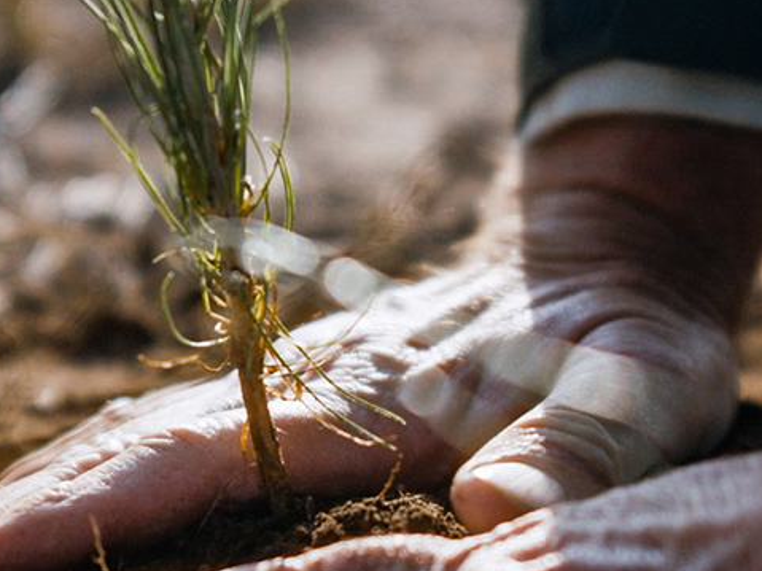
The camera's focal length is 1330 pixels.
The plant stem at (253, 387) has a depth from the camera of 27.8 centimetres.
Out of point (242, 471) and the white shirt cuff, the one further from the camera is the white shirt cuff.
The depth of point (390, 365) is 33.7 centimetres.
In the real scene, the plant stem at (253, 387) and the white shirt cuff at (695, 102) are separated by 17.0 centimetres, point to point.
